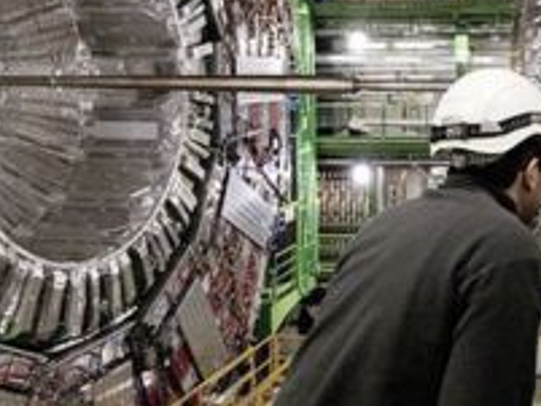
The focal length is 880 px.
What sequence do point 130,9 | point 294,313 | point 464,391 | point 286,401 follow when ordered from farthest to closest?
1. point 294,313
2. point 130,9
3. point 286,401
4. point 464,391

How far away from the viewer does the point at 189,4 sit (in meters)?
5.77

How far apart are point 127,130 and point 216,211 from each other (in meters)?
0.75

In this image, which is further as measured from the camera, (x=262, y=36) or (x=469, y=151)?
(x=262, y=36)

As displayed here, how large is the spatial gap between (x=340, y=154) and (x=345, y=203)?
0.70 metres

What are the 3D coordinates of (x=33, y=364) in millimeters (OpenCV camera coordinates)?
(-1049, 741, 4475)

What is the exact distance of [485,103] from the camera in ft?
5.59

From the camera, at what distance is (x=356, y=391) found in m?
1.49

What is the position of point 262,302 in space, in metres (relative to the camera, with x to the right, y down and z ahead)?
(-0.03, 0.80, 7.40)

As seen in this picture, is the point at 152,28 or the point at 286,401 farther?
the point at 152,28

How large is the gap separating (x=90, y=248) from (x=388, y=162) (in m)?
4.16

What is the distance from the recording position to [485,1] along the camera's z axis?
801 centimetres

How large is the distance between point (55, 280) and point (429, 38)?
500 centimetres

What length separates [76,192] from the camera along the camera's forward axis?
592 centimetres

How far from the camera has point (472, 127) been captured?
171cm

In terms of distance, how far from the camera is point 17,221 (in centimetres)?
563

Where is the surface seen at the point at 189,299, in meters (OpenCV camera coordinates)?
(-0.46, 0.60, 5.76)

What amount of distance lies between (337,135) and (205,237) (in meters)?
3.39

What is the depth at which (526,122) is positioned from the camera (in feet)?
5.49

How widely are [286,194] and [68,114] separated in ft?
6.64

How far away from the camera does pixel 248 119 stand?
654cm

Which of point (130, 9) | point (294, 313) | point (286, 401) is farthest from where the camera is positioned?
point (294, 313)

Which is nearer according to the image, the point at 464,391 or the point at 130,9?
the point at 464,391
